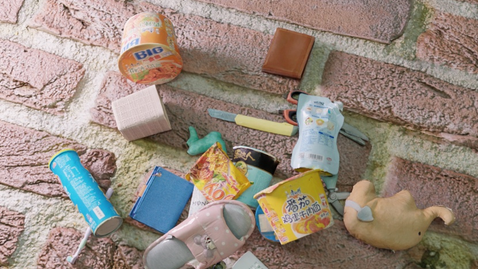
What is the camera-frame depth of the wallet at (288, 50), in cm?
128.5
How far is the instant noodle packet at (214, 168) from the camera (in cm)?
111.3
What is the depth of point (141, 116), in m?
1.178
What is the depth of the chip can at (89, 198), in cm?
116.8
